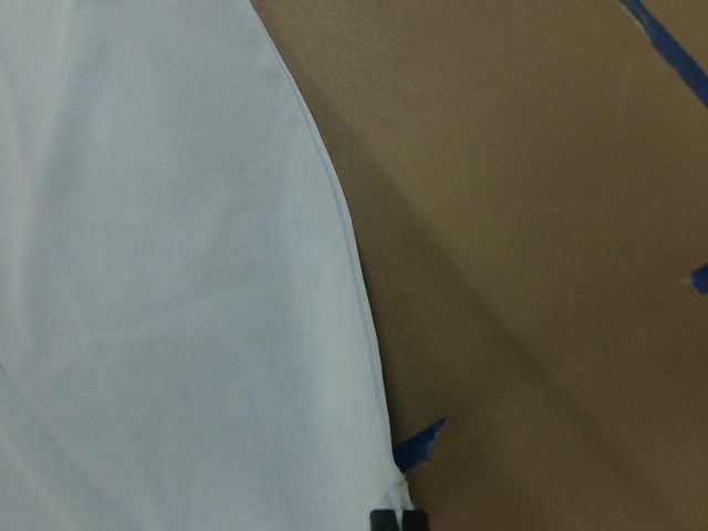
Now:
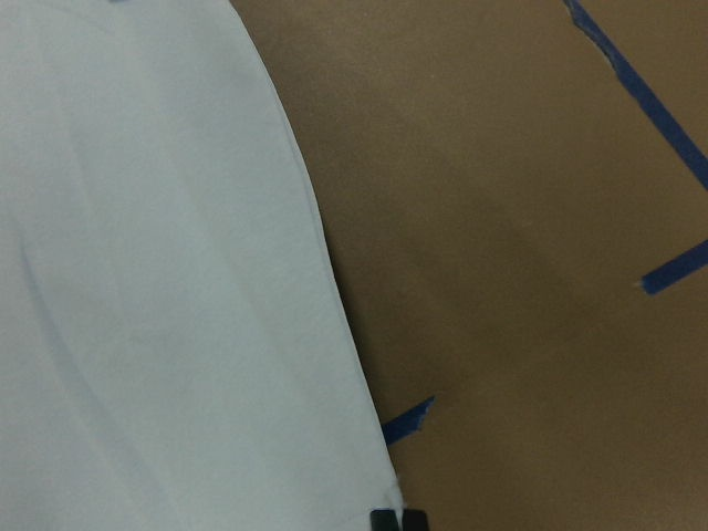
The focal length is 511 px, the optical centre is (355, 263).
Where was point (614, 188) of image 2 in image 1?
[653, 170]
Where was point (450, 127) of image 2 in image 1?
[460, 101]
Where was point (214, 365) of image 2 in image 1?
[178, 382]
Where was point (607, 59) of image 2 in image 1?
[639, 24]
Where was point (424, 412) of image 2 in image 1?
[433, 437]
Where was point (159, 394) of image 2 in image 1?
[112, 417]
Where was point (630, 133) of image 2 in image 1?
[669, 106]
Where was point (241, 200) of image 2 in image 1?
[214, 186]
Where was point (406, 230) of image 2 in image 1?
[409, 220]
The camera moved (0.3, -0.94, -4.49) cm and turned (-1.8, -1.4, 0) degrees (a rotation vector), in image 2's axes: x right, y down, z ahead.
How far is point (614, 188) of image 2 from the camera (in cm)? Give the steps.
Same point in image 1: (653, 170)
Lens distortion: small
With the camera's turn undone = (653, 170) rotated by (1.8, 1.4, 0) degrees = (672, 152)
Parallax in x = 672 - 614 = 58 px
Pixels from centre = 672 - 355 = 317 px
Depth = (focal length * move right - pixels from centre * move ahead) / parallax = (511 * 0.3 - 317 * (-4.49)) / 58 = (153.3 - (-1423.33)) / 58 = 1576.63 / 58 = 27.2 cm
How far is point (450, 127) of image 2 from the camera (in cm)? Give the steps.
Same point in image 1: (460, 101)
Lens distortion: small
With the camera's turn undone = (460, 101) rotated by (1.8, 1.4, 0) degrees = (474, 82)
Parallax in y = 82 - 127 = -45 px
Pixels from centre = 82 - 263 = -181 px
Depth = (focal length * move down - pixels from centre * move ahead) / parallax = (511 * (-0.94) - (-181) * (-4.49)) / (-45) = (-480.34 - 812.69) / (-45) = -1293.03 / (-45) = 28.7 cm
